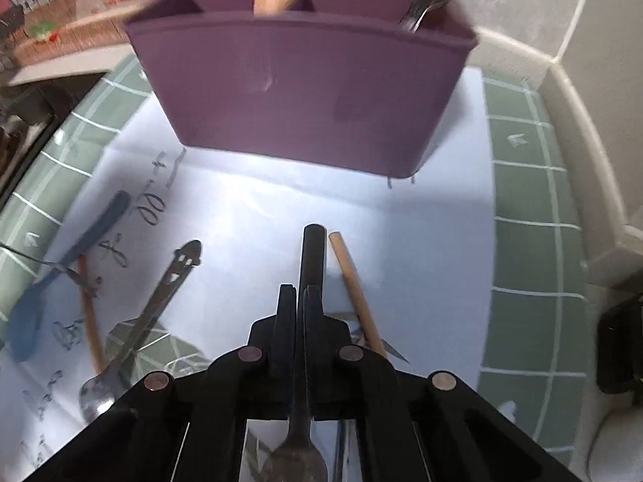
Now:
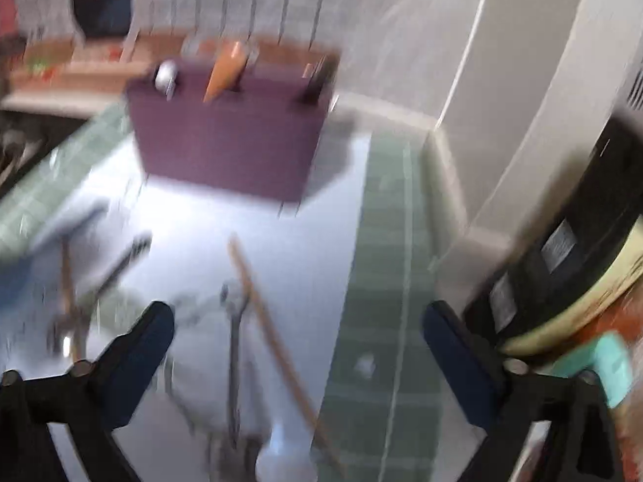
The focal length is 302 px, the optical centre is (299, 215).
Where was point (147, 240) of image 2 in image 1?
[194, 250]
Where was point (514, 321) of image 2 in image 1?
out of view
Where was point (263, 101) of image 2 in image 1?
[349, 20]
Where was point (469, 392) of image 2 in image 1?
on the gripper
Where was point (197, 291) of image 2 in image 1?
hidden
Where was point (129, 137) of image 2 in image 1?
[156, 90]
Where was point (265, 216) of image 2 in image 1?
[370, 193]
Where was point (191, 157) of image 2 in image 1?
[248, 112]
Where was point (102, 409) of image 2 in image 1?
on the gripper
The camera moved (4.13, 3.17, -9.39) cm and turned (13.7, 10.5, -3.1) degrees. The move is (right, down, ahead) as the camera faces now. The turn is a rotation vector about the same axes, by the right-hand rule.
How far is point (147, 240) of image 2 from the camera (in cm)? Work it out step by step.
In image 1: (194, 250)
Lens distortion: too large to triangulate
Depth by eye: about 24.4 cm
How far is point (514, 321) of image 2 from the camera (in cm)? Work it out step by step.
In image 1: out of view, so can't triangulate
Depth by eye: about 15.9 cm
